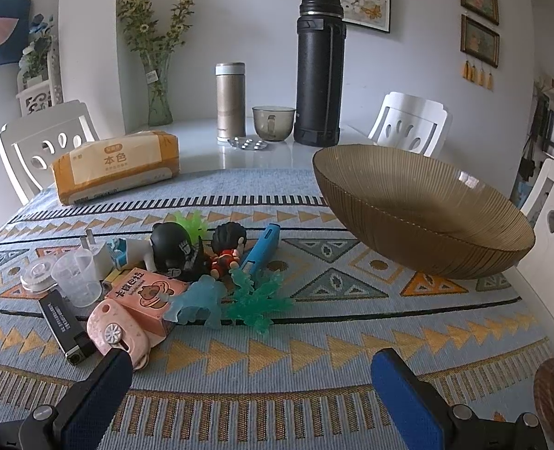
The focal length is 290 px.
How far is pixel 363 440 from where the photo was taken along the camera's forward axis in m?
0.118

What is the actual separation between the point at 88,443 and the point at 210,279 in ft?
0.478

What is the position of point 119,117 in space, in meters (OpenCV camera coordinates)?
(-0.507, -0.381, 0.802)

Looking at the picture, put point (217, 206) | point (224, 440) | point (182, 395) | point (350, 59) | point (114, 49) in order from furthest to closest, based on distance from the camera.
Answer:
point (350, 59) → point (114, 49) → point (217, 206) → point (182, 395) → point (224, 440)

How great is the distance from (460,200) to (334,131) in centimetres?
36.0

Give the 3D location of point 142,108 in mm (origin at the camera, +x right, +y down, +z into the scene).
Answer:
(-472, -443, 896)

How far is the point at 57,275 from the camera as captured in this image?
0.565 ft

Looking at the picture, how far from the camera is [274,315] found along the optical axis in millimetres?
199

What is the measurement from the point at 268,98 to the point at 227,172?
2.153ft

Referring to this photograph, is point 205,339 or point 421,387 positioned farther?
point 205,339

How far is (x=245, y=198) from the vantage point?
1.213ft

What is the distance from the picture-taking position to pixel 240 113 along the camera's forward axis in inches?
25.20

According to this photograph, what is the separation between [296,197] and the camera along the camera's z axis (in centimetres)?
37.8

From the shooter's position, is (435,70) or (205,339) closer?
(205,339)

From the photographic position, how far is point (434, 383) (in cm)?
14.8

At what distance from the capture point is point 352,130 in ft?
3.037

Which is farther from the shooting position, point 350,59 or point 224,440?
point 350,59

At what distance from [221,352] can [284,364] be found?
42 millimetres

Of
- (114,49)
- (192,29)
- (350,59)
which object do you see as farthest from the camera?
(350,59)

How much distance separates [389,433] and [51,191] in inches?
23.08

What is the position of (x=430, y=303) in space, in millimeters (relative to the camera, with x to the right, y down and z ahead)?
(136, 63, 217)

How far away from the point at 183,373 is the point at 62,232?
27.0 cm

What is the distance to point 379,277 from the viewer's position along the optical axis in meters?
0.244
